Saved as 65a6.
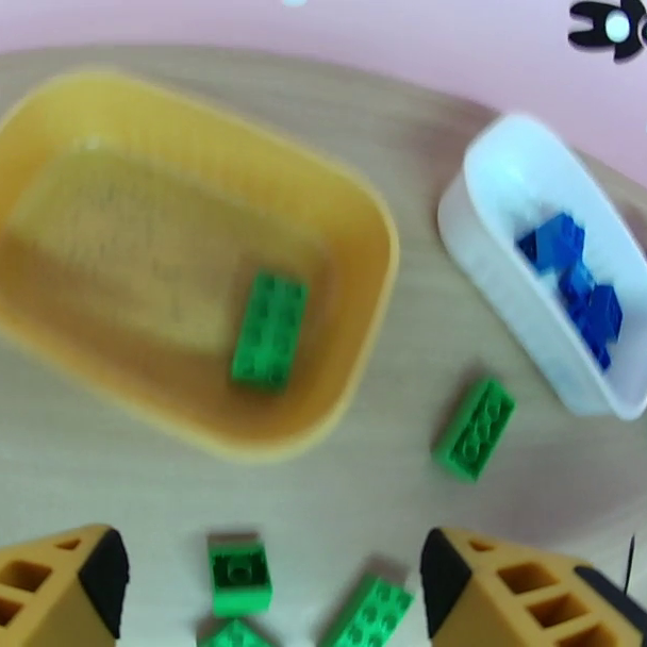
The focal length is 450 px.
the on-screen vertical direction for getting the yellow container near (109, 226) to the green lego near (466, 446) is down
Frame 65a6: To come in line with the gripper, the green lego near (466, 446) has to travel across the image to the left.
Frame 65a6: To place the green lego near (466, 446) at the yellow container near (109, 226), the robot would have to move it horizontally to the left in the image.
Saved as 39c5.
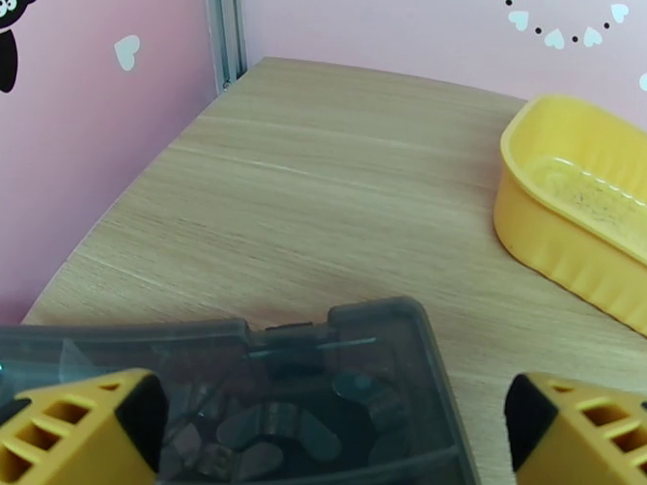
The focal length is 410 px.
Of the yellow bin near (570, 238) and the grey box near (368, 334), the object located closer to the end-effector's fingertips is the grey box.
